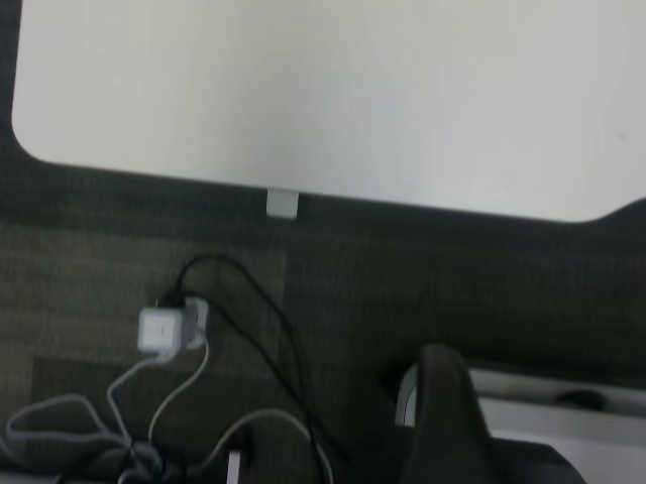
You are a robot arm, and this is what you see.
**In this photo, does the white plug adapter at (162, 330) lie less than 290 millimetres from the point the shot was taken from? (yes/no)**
no

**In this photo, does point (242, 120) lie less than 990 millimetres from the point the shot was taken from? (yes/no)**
yes

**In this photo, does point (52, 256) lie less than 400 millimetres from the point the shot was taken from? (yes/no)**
no

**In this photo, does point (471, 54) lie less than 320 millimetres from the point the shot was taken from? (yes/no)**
no

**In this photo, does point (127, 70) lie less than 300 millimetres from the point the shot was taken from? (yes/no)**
no

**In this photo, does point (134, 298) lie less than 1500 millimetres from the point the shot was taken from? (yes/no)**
yes

